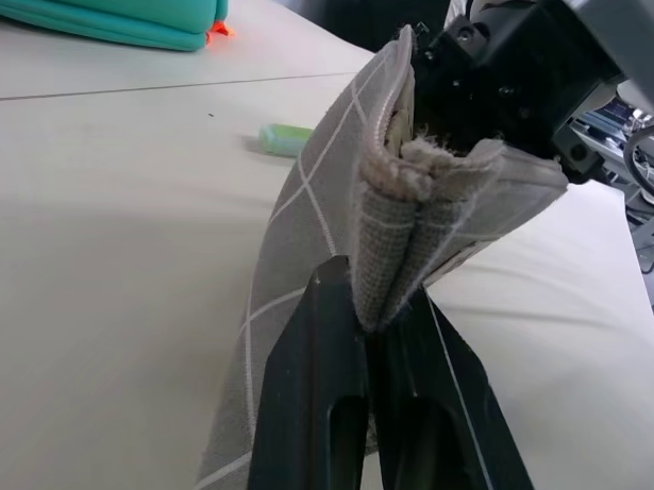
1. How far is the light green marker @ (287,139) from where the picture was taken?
288 millimetres
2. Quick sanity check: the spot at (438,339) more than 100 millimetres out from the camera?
no
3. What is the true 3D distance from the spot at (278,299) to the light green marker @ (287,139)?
196 millimetres
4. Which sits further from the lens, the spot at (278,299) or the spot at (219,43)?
the spot at (219,43)
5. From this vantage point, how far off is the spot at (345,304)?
68 millimetres
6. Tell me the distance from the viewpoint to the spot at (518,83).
142 millimetres
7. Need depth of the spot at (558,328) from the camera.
263 millimetres
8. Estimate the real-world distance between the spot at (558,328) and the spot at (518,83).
182 millimetres
